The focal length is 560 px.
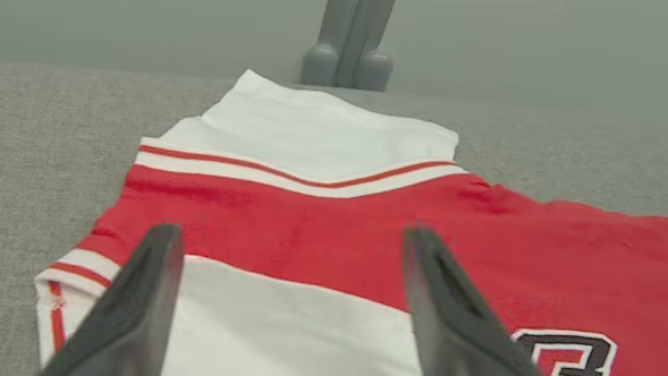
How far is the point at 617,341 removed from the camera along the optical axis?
0.774 feet

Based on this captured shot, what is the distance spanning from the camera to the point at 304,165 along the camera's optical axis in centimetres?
27.1

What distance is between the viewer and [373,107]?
0.359 meters

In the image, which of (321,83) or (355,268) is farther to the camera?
(321,83)

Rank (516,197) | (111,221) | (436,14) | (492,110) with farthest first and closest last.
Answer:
1. (436,14)
2. (492,110)
3. (516,197)
4. (111,221)

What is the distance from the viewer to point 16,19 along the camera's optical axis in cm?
55.0

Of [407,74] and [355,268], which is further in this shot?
[407,74]

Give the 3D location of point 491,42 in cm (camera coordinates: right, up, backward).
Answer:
(18.7, 17.5, -69.1)

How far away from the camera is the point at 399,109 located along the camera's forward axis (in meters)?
0.361

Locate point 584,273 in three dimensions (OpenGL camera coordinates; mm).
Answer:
(114, -39, -263)

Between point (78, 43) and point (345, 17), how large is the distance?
11.61 inches

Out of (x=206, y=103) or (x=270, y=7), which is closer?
(x=206, y=103)

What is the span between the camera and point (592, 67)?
0.744 metres

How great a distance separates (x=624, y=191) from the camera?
334 mm

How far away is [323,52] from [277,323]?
50.0 centimetres

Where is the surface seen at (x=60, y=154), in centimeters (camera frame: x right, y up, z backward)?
(-12.5, 1.6, -24.2)

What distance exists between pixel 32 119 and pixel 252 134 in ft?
0.359

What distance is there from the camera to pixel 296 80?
67.5 centimetres

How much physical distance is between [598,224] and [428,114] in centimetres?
12.4

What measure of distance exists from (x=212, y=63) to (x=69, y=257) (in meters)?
0.472

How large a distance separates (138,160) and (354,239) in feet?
0.329

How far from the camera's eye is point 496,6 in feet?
2.157

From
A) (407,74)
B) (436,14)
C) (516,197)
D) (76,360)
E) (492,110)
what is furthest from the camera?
(407,74)
